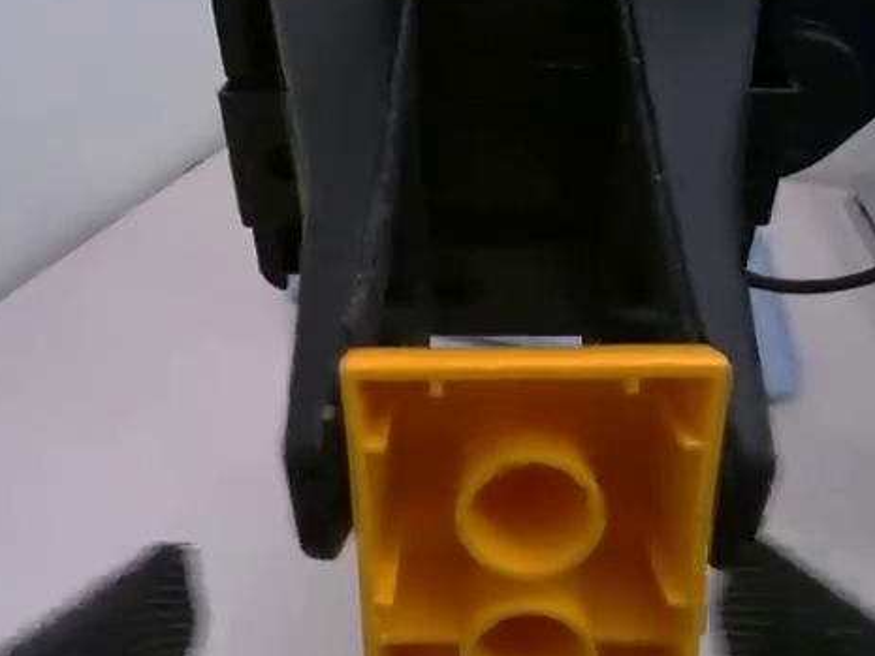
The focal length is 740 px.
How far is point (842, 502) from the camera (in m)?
0.427
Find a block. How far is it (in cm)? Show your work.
Location: (533, 484)
Edge pixels: (358, 550), (706, 550)
Span in pixels = 706 − 358 = 348 px
Physical span ≈ 3.1 cm
Distance from the camera = focal length × physical span / span in pixels = 740 × 3.1 / 348 = 6.6 cm
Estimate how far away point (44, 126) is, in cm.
56.3
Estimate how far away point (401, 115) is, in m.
0.092
